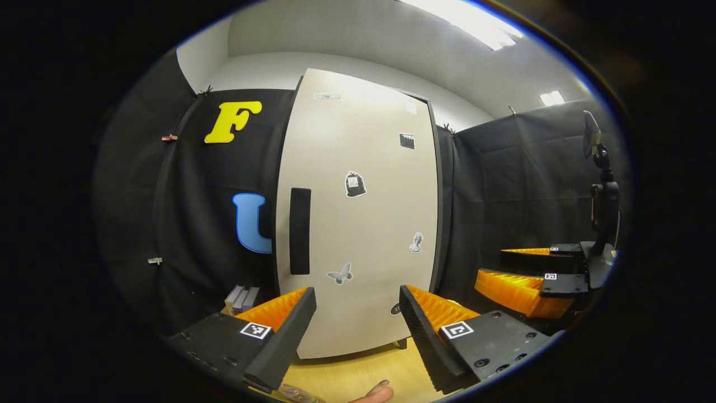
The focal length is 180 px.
range to pixel <372, 243> = 32.3 centimeters
shallower of the butterfly sticker at <341, 276> and pixel <485, 108> = the butterfly sticker at <341, 276>
range to the tall pale grey cabinet at <358, 224> = 31.8 centimeters
depth to the long black vertical handle at <300, 230> = 28.6 centimeters
farther from camera (pixel <488, 143> vs pixel <245, 251>) = pixel <488, 143>
distance from camera to pixel <219, 196> = 64.6 centimeters
